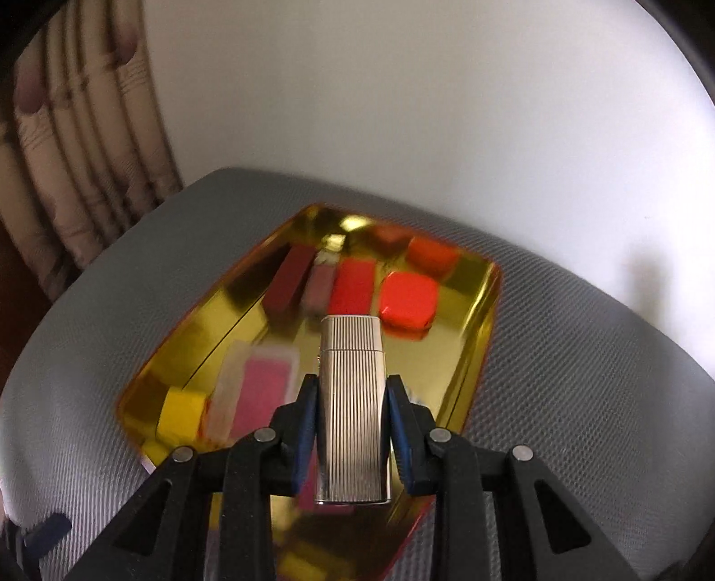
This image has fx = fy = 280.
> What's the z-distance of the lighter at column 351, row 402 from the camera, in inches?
It's 3.8 inches away.
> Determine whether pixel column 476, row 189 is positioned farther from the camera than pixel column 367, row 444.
Yes.
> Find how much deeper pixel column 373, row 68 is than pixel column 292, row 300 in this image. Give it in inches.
The gap is 1.4 inches.
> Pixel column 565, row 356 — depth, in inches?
Roughly 8.1 inches.
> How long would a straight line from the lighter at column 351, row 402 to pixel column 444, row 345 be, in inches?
5.3 inches
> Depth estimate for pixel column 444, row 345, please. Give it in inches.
I'd say 8.4 inches.
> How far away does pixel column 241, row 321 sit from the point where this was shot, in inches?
8.5 inches, roughly.
